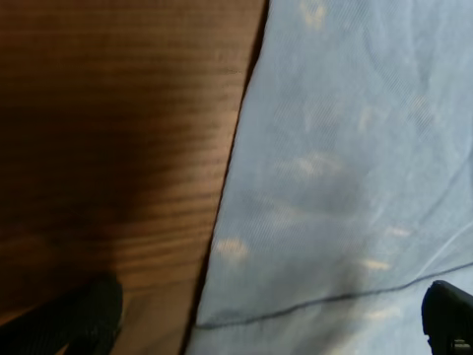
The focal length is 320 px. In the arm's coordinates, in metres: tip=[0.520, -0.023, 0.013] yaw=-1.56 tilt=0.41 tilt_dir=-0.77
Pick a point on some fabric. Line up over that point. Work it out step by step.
Fabric: at (406, 182)
Where the gripper would land: (255, 262)
Gap right in the picture ≈ 0.062 m
Gap up in the picture ≈ 0.026 m
Picture right, in the arm's axes = (cos(yaw), sin(yaw)) = (cos(-1.56), sin(-1.56)) = (0.011, -1.000)
Picture up, in the arm's axes = (-sin(yaw), cos(yaw)) = (1.000, 0.011)
Move = gap right * picture right + gap up * picture up = 0.062 * (0.011, -1.000) + 0.026 * (1.000, 0.011) = (0.027, -0.062) m
Goal = tip + move = (0.520, -0.023) + (0.027, -0.062) = (0.547, -0.085) m
Distance to move = sqrt(0.027^2 + (-0.062)^2) = 0.068 m
Lined up before the move (within 0.02 m)? 0.068 >= 0.02, so no
